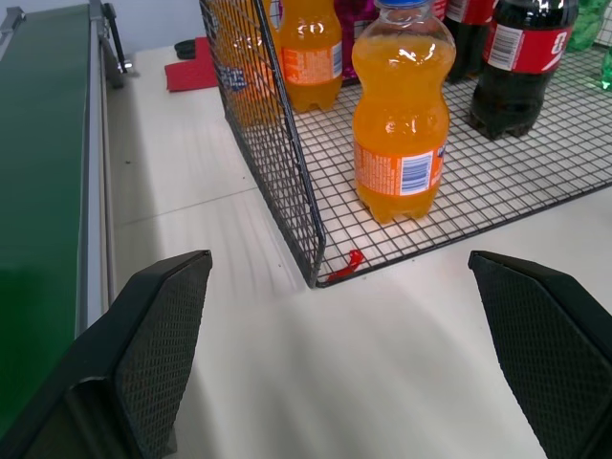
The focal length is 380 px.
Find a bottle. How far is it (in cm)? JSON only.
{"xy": [404, 53], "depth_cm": 20.7}
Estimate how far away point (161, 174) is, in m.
0.351
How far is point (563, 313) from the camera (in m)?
0.067
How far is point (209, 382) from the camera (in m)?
0.207
